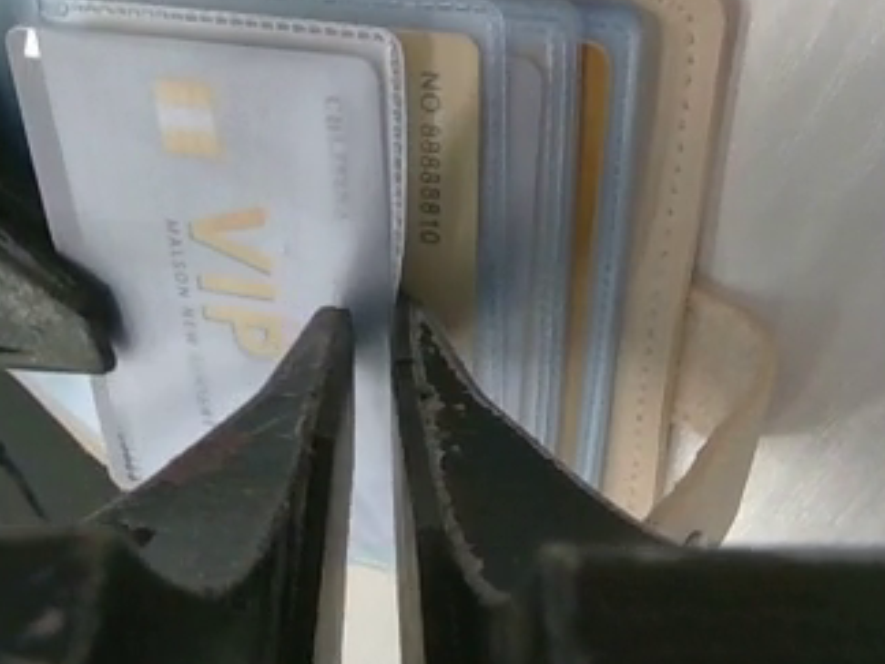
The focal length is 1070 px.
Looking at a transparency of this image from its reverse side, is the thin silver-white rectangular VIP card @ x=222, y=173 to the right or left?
Right
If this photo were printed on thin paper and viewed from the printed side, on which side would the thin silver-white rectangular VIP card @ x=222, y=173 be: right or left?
Left
